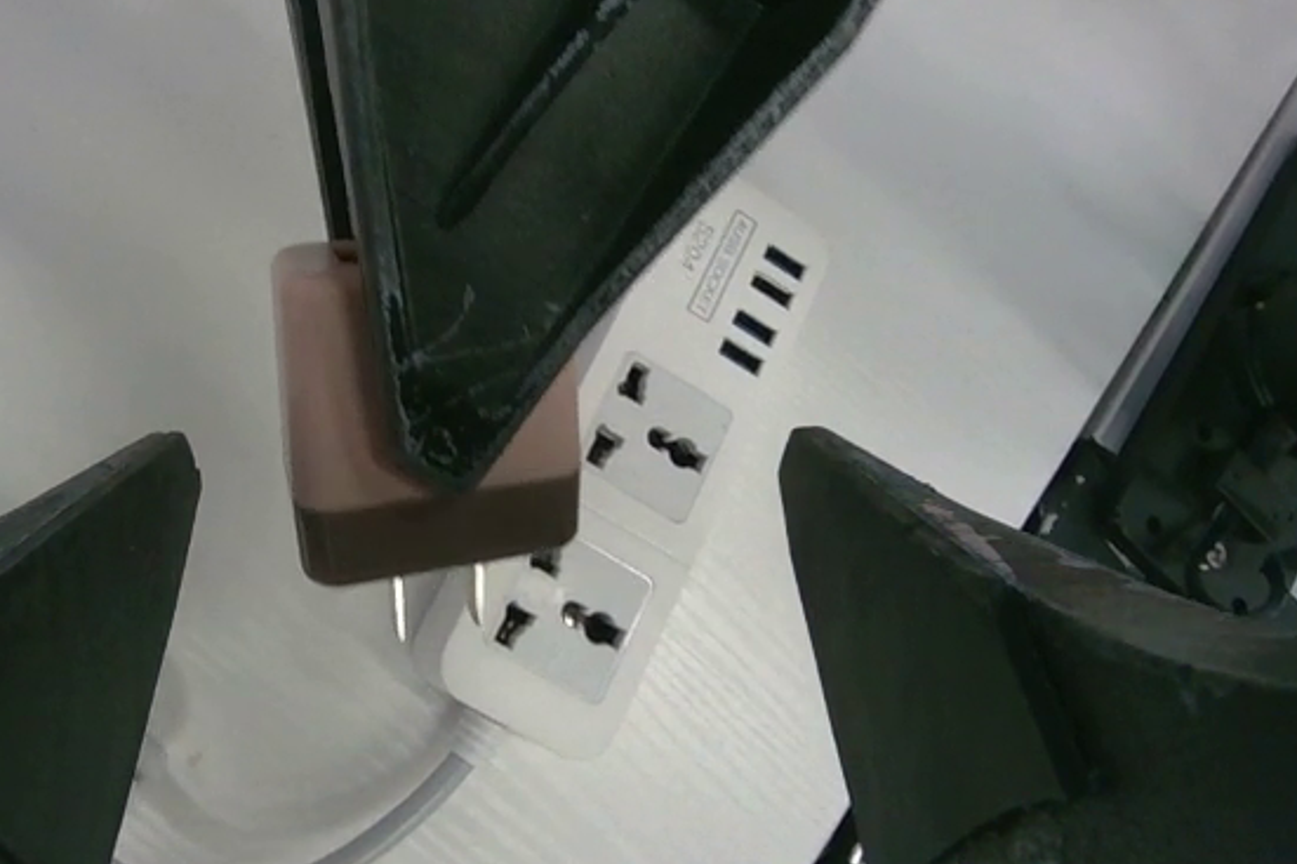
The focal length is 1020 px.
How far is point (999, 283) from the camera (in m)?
0.336
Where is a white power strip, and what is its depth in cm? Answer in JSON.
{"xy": [544, 660], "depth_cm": 24.3}
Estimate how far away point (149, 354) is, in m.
0.263
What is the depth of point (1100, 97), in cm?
36.4
